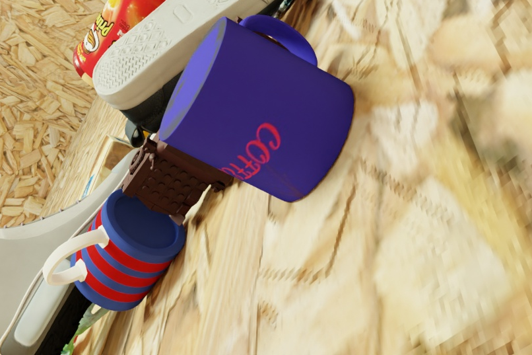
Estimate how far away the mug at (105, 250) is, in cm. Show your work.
Edges: (163, 213), (91, 302)
True span ~ 9.6 cm
Span in pixels = sqrt((163 - 91)**2 + (302 - 213)**2) = 114 px
Focal length ~ 610 px
Distance from the camera = focal length * true span / span in pixels = 610 * 9.6 / 114 = 51.4 cm
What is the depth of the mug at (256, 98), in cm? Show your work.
Edges: (187, 64), (344, 143)
True span ~ 10.5 cm
Span in pixels = sqrt((344 - 187)**2 + (143 - 64)**2) = 176 px
Distance from the camera = focal length * true span / span in pixels = 610 * 10.5 / 176 = 36.4 cm
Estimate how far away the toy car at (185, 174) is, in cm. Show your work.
Edges: (294, 30), (145, 206)
True span ~ 17.8 cm
Span in pixels = sqrt((294 - 145)**2 + (206 - 30)**2) = 231 px
Distance from the camera = focal length * true span / span in pixels = 610 * 17.8 / 231 = 47.0 cm
